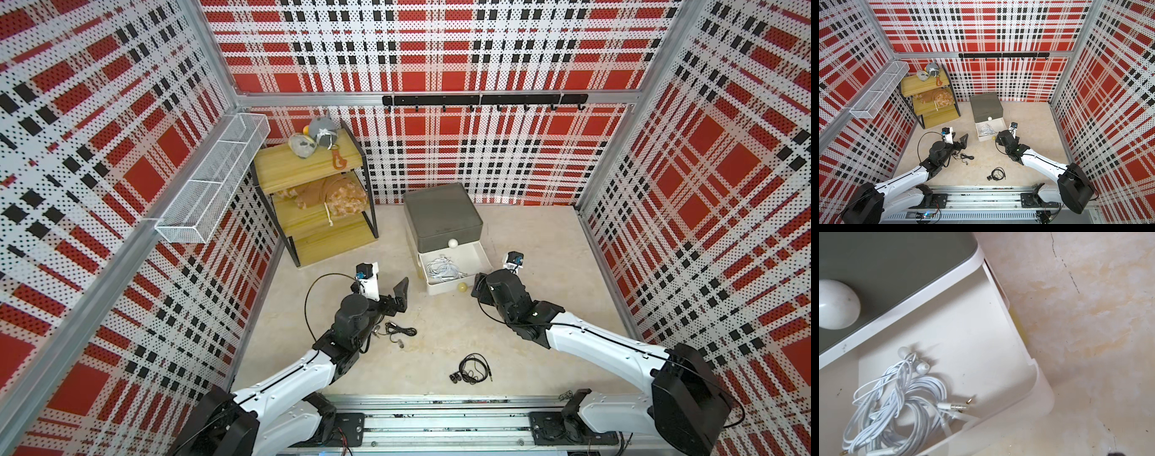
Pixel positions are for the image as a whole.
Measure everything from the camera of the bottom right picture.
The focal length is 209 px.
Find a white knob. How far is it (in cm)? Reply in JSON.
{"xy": [829, 302], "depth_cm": 12.6}
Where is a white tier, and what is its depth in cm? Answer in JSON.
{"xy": [998, 324], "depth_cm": 21.2}
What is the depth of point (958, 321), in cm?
23.0
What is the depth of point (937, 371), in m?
0.212
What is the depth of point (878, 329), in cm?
17.6
